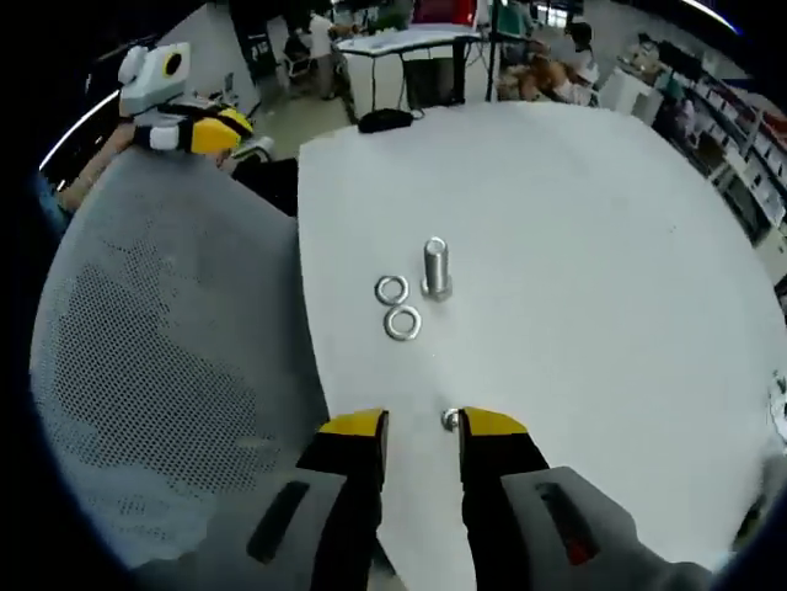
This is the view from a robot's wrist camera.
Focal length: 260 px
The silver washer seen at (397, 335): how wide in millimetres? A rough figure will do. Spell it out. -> thirty-six millimetres
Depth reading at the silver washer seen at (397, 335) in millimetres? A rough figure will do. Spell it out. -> two hundred forty-seven millimetres
